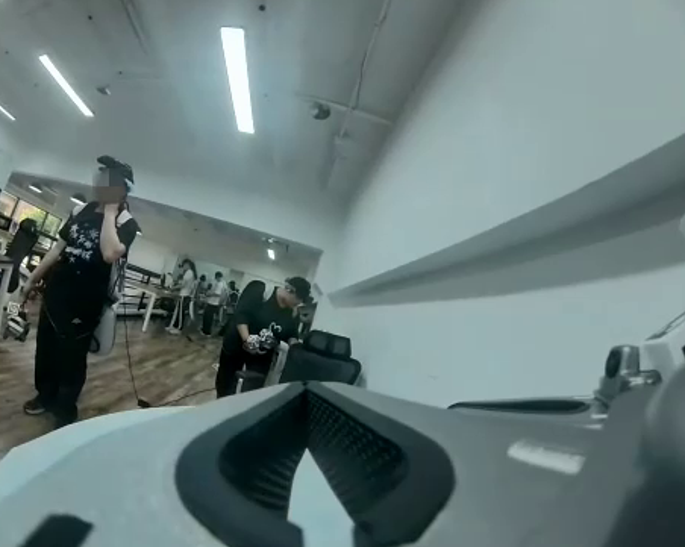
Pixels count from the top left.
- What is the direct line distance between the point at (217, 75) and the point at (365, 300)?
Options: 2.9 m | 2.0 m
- 2.9 m
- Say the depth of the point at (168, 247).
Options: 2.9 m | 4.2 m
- 4.2 m
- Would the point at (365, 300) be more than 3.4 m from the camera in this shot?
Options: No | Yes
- No
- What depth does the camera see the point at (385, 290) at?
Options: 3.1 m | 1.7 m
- 1.7 m
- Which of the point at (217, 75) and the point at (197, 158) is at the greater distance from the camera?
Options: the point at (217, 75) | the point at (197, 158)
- the point at (197, 158)
